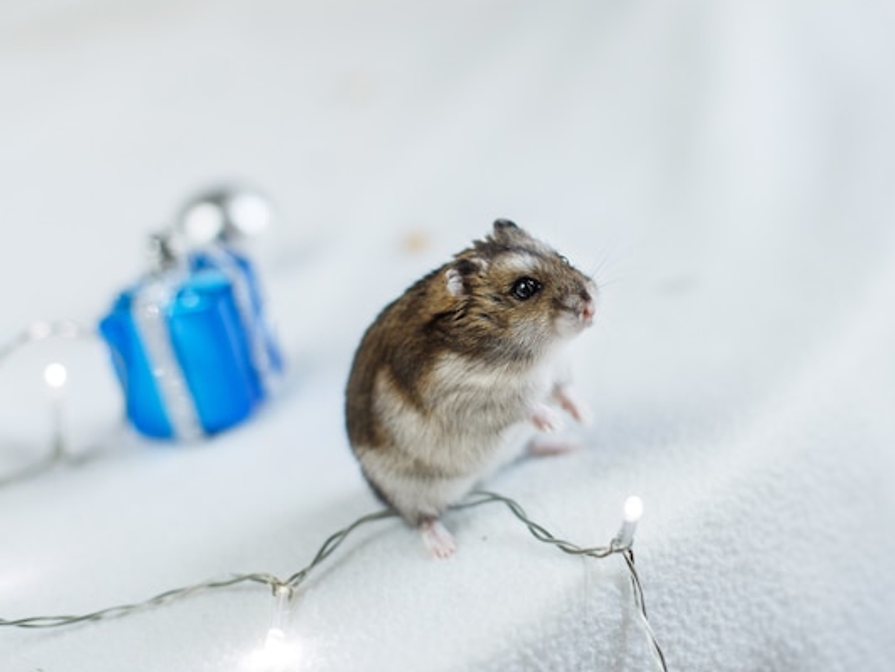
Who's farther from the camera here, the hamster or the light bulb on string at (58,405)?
the light bulb on string
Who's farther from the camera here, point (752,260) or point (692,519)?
point (752,260)
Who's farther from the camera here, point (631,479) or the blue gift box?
the blue gift box
